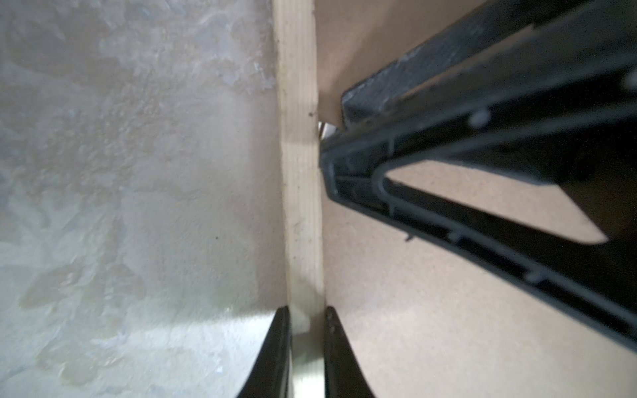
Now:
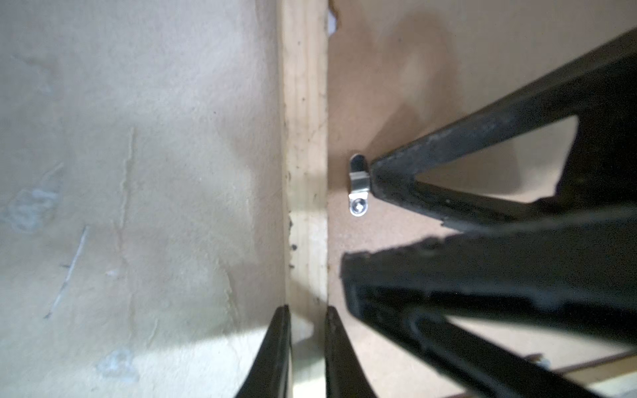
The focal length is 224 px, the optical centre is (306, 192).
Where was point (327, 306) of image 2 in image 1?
on the gripper
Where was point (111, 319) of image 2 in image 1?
out of view
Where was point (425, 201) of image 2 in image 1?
moved
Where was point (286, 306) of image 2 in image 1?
on the gripper
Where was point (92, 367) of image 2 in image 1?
out of view
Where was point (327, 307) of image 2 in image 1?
on the gripper
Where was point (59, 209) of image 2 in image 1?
out of view
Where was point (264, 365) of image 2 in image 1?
on the gripper
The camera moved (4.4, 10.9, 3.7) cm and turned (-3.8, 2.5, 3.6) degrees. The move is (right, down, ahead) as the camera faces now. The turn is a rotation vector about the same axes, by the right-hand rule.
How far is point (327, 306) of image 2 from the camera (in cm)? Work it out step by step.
In image 1: it moves with the camera, so can't triangulate
Depth by eye ≈ 8.6 cm
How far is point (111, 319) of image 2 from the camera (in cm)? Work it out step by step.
In image 1: out of view, so can't triangulate
Depth by eye ≈ 9.3 cm
